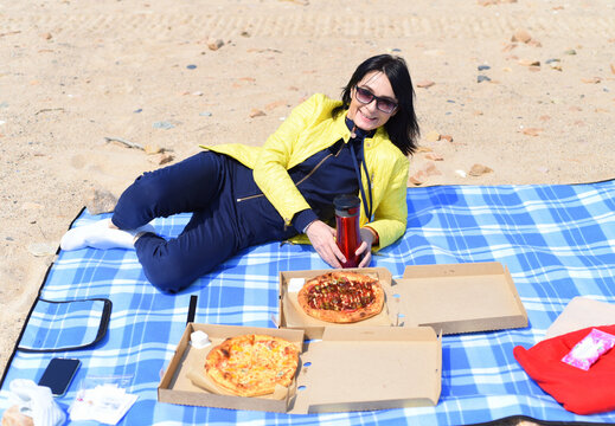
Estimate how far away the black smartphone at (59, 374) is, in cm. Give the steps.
Edge pixels: (76, 359), (56, 396)
Physical size across the view ≈ 19.1 cm
Apparent size = √((76 - 56)² + (396 - 359)²) = 42 px
Focal length ≈ 590 px
Distance from the camera = focal length · physical size / apparent size = 590 · 19.1 / 42 = 268.3 cm
